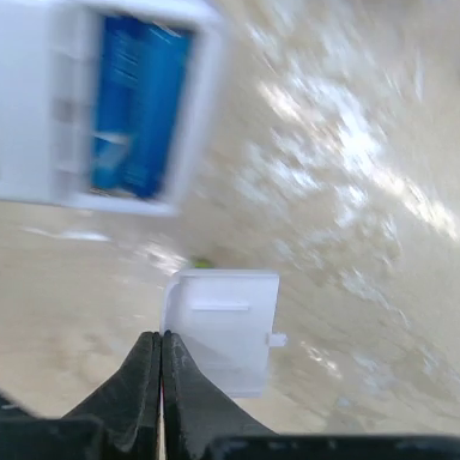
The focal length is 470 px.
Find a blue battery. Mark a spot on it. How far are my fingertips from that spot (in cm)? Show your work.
Where the fingertips would meet: at (161, 343), depth: about 14.9 cm
Blue battery: at (165, 46), depth: about 9.7 cm
Ahead = object depth - fingertip depth = 9.7 - 14.9 = -5.2 cm
Right of the fingertips: about 0.1 cm
Down from the fingertips: about -6.8 cm
Total distance = sqrt(ahead^2 + right^2 + down^2) = sqrt((-5.2)^2 + 0.1^2 + (-6.8)^2) = 8.6 cm
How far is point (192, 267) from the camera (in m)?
0.26
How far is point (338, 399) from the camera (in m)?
0.27
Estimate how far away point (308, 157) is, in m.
0.24
